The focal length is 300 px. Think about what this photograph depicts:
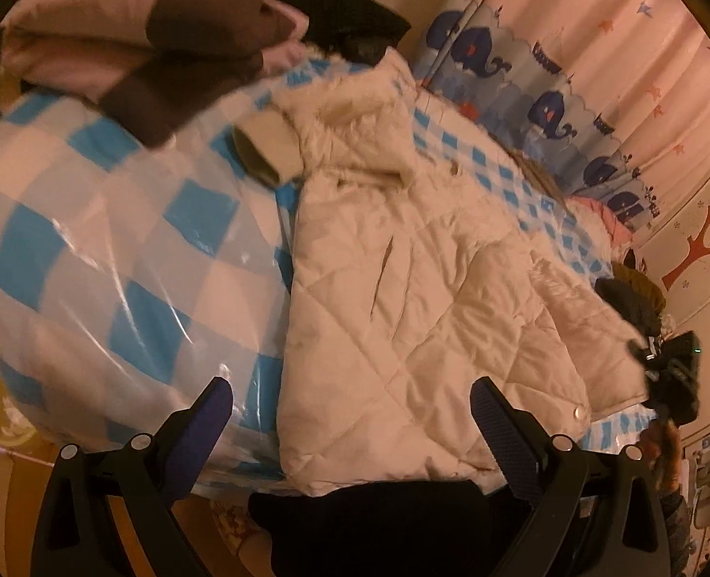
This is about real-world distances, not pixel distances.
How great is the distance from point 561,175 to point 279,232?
1.396 m

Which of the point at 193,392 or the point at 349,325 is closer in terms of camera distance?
the point at 193,392

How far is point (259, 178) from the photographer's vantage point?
0.268m

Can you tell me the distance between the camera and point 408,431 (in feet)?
0.638

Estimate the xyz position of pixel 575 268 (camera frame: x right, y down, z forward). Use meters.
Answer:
(0.713, -0.071, 0.770)

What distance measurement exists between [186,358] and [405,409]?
15.7 cm

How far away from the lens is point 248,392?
18.4 cm

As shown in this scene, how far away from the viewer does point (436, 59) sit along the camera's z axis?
81.9cm

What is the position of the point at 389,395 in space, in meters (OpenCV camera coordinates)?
(0.025, 0.077, 0.204)

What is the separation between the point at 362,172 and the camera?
365 millimetres

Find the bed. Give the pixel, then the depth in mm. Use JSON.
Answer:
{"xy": [111, 253], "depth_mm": 148}

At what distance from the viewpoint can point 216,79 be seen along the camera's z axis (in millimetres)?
241

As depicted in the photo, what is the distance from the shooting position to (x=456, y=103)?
3.229 feet

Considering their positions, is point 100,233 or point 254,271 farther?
point 254,271

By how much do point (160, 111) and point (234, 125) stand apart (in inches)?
3.91

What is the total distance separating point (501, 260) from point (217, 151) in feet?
1.179

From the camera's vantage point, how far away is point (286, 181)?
287 mm

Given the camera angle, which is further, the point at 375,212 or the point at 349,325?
the point at 375,212
